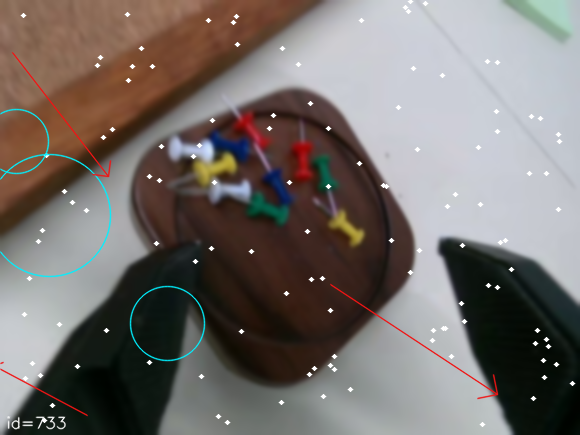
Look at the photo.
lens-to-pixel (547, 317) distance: 63 mm
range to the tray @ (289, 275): 131 mm
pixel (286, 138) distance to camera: 147 mm
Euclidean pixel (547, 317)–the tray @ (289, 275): 81 mm
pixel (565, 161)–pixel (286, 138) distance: 231 mm
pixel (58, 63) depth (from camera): 109 mm
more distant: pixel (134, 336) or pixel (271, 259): Pixel (271, 259)
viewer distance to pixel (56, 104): 105 mm
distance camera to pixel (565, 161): 264 mm
